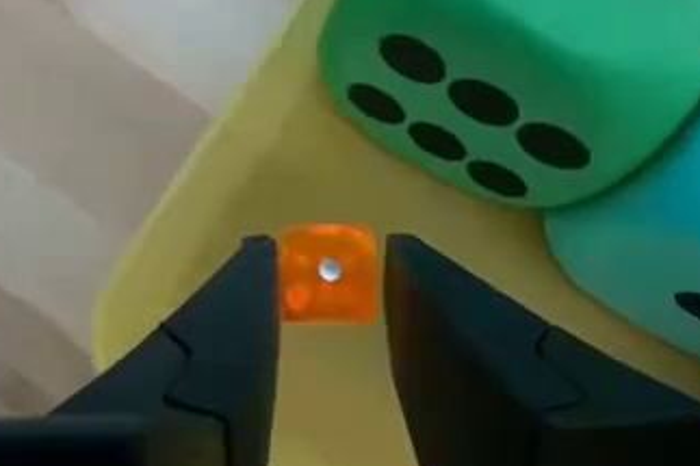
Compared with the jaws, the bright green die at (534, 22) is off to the right.
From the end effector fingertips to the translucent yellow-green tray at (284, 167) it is 10.1 cm.
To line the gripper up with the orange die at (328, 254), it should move 0.3 cm to the left and 0.6 cm up.
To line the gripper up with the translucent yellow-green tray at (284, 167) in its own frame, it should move 0.9 cm to the left and 2.0 cm down.
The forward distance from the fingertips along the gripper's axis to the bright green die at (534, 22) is 4.6 cm.
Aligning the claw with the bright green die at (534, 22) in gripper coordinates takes 4.0 cm to the right and 3.1 cm up.
